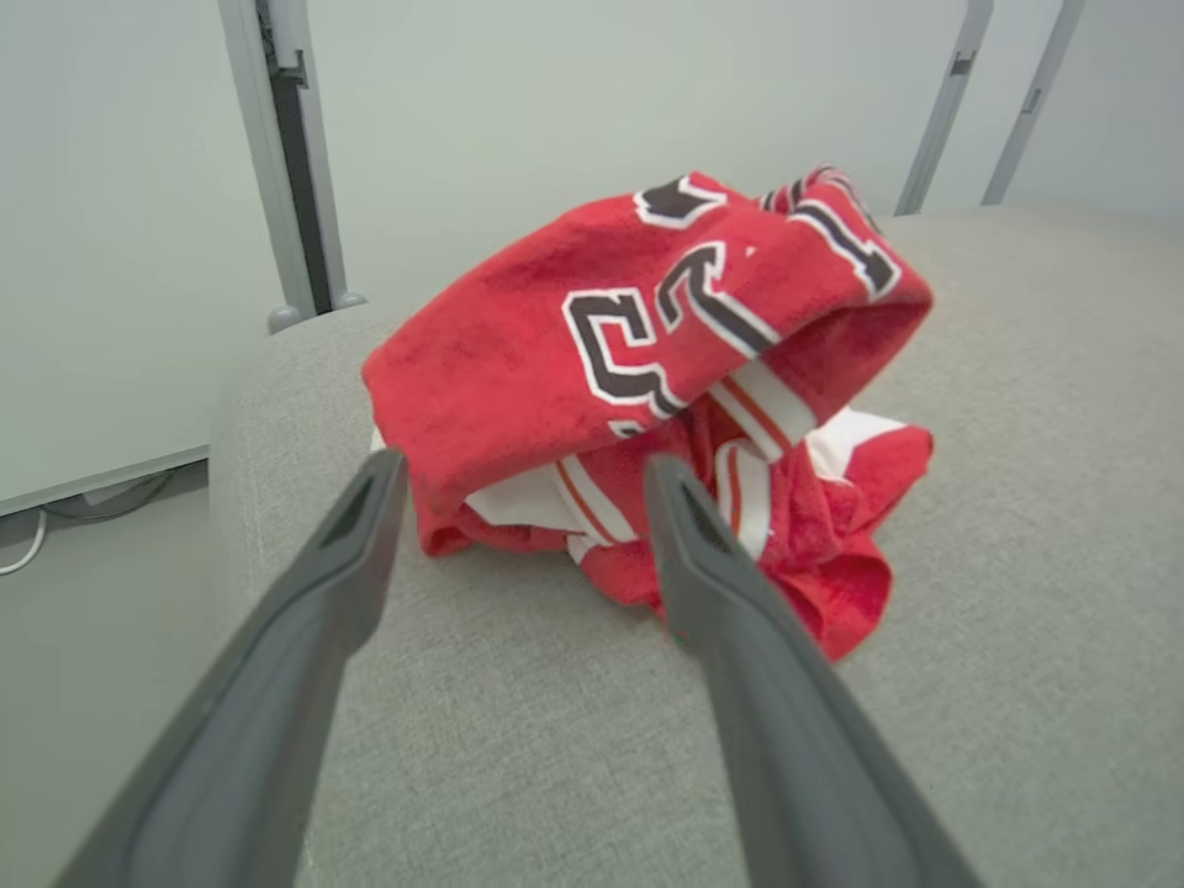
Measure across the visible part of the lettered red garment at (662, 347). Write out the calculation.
Physical span ~ 14.1 cm
Opposite edges: (600, 589), (706, 178)
Span in the image = sqrt((706 - 600)**2 + (589 - 178)**2) = 424 px
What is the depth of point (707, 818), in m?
0.184
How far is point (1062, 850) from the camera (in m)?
0.184
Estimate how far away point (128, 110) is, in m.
0.538
